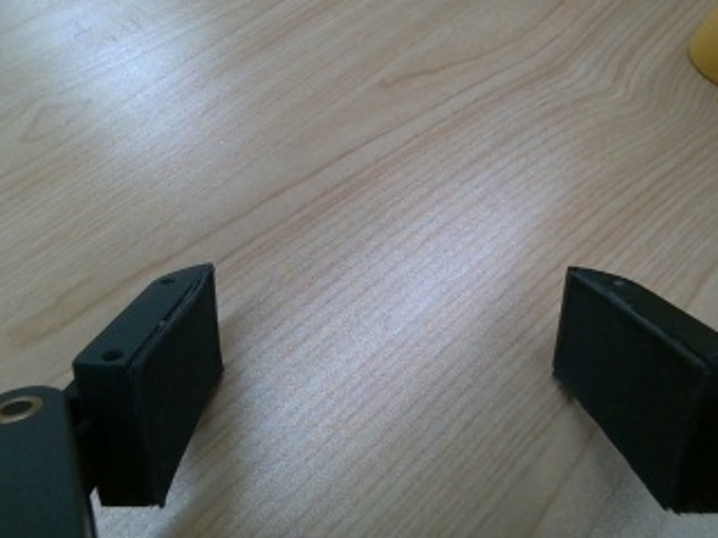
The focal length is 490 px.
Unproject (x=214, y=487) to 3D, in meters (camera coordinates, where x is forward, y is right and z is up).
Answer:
(0.091, -0.028, -0.042)

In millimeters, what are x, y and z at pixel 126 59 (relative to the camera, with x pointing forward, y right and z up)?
(149, -73, 66)

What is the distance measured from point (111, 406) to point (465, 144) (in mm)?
110

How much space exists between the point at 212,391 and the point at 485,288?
0.213ft

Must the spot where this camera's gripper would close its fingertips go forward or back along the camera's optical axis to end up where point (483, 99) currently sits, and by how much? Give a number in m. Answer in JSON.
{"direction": "forward", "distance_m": 0.031}

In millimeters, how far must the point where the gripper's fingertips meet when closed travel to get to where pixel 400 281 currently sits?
5

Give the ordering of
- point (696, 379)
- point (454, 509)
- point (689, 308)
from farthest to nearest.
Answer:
1. point (689, 308)
2. point (454, 509)
3. point (696, 379)

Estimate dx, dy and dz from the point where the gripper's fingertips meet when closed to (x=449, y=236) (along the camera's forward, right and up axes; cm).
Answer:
(0.8, 1.5, 1.4)

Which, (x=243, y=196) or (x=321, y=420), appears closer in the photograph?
(x=321, y=420)

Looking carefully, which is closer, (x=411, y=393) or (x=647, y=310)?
(x=647, y=310)

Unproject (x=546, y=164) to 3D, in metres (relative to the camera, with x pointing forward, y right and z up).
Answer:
(0.133, 0.050, 0.028)

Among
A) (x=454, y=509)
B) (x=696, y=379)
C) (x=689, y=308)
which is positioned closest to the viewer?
(x=696, y=379)

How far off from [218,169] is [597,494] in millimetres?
114

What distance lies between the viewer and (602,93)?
147 mm

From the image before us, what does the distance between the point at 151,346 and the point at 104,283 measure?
56mm

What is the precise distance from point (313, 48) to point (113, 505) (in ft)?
0.45

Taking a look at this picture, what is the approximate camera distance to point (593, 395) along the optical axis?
82mm

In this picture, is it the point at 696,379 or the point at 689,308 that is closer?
the point at 696,379

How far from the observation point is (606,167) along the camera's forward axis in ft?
0.44

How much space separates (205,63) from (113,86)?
0.03m

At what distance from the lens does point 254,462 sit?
0.307 ft

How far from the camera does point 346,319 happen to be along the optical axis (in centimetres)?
10.9

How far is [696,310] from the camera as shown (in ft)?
0.37

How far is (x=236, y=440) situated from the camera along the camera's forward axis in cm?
9.5

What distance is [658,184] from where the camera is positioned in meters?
0.13

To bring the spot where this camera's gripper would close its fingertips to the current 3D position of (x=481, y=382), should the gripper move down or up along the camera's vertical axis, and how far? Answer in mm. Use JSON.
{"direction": "down", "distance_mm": 17}

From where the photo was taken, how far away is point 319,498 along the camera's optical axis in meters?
0.09
